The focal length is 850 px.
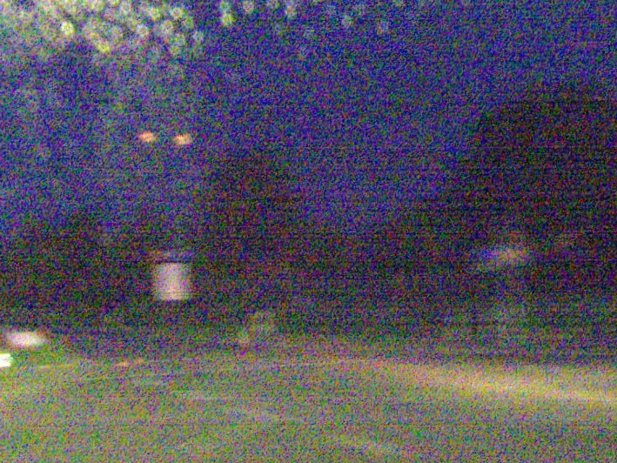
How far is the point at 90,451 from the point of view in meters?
8.97

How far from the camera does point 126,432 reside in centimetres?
1022

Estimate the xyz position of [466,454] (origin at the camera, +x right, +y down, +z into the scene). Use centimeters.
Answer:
(153, 207, 803)

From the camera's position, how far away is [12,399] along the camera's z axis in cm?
1415

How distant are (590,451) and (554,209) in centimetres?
3106

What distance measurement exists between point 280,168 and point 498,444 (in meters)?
41.0

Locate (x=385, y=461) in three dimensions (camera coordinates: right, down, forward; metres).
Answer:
(0.73, 2.07, 7.82)

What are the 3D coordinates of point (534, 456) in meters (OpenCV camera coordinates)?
(2.14, 2.03, 7.78)

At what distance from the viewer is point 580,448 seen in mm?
8174

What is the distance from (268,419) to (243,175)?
1455 inches

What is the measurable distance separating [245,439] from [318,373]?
841 centimetres

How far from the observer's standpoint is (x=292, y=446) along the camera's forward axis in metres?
8.66

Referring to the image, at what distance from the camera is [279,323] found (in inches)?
1591

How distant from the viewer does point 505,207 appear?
39476 mm

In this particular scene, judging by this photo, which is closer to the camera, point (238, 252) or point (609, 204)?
point (609, 204)

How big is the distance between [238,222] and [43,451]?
1589 inches

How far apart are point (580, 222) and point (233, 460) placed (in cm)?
3347

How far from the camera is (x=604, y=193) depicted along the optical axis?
39366 millimetres

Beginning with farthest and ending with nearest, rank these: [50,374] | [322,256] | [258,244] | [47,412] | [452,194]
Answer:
1. [322,256]
2. [258,244]
3. [452,194]
4. [50,374]
5. [47,412]

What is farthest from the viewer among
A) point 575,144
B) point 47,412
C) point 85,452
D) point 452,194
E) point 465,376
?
point 452,194

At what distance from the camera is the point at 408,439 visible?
9001 mm

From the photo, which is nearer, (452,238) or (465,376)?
(465,376)
